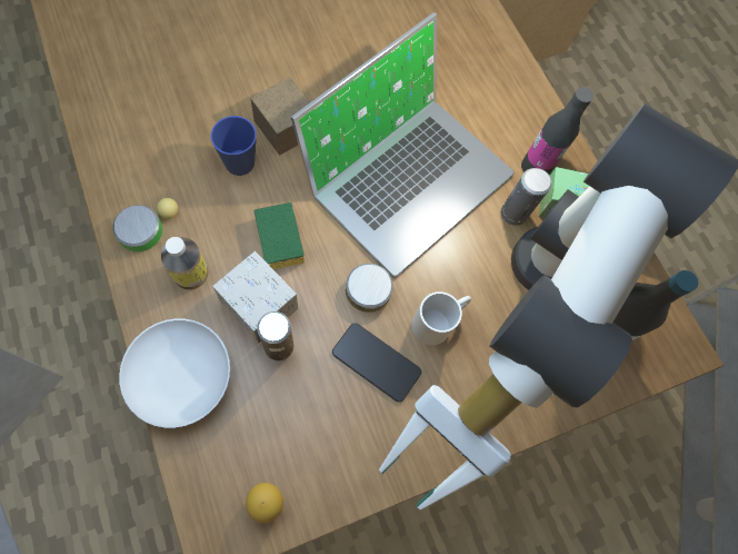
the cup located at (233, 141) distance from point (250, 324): 394 mm
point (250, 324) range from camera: 966 mm
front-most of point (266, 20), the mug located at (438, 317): The mug located at (438, 317)
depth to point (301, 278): 1093 mm
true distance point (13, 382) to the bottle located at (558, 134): 1409 mm
